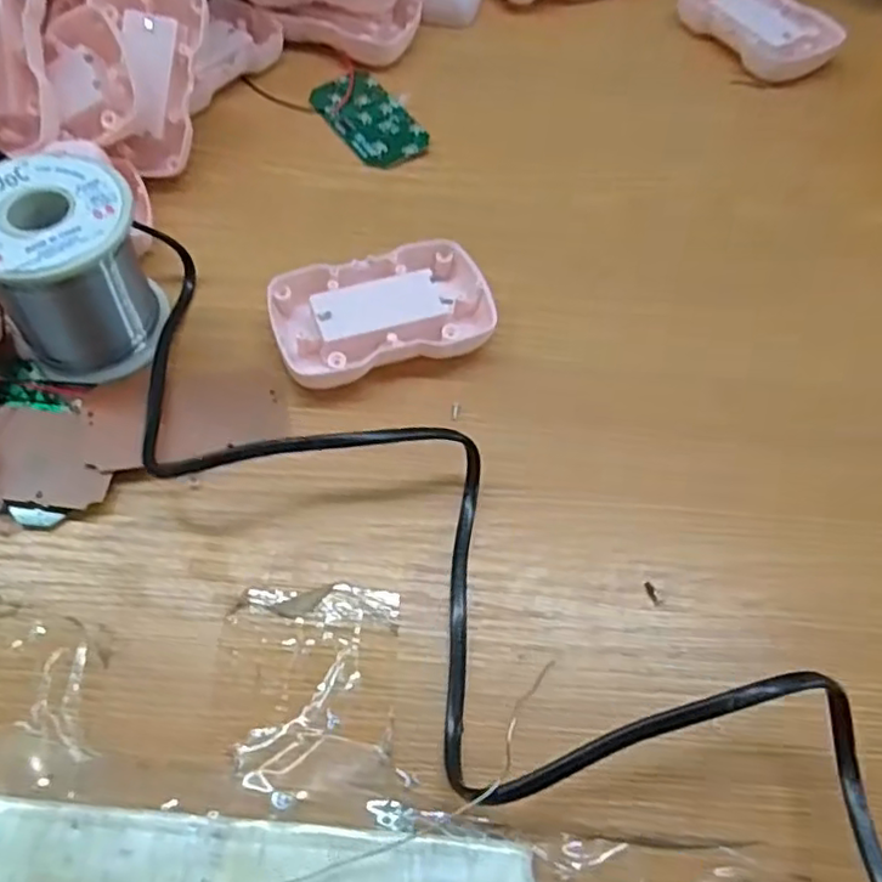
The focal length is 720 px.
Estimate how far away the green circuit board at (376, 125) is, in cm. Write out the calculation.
Edge pixels: (332, 80), (408, 161)
Real size ≈ 5.8 cm
Size in the image = √((408 − 332)² + (161 − 80)²) = 111 px
Distance from the camera = focal length × real size / size in the image = 720 × 5.8 / 111 = 37.6 cm
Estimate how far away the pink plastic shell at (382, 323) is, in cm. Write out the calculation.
Edge pixels: (273, 338), (488, 283)
Real size ≈ 9.2 cm
Size in the image = √((488 − 273)² + (338 − 283)²) = 222 px
Distance from the camera = focal length × real size / size in the image = 720 × 9.2 / 222 = 29.8 cm
